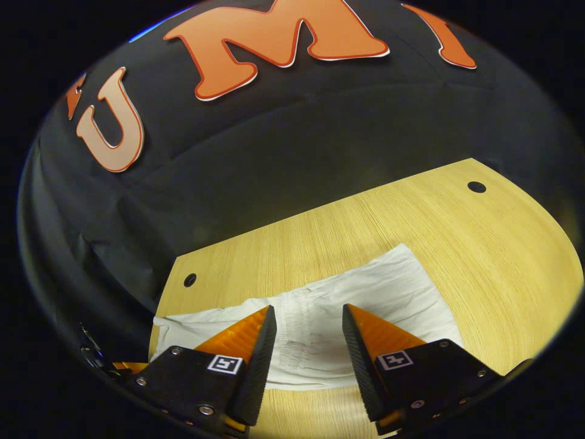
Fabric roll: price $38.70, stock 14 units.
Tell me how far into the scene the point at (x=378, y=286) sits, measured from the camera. Roughly 26.8 cm.
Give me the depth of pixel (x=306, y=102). Roughly 28.8 cm.
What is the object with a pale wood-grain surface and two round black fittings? It is a table or desk top.
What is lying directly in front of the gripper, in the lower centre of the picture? A white piece of fabric
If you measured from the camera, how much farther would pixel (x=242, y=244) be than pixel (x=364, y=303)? Roughly 24.1 cm.
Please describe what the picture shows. The picture shows a fisheye view of a black and orange two-fingered gripper above a white piece of fabric on a wooden table, with large orange letters on a black cloth backdrop behind it.
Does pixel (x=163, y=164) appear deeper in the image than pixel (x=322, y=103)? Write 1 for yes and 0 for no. 1
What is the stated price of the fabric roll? The stated price of the fabric roll is $38.70.
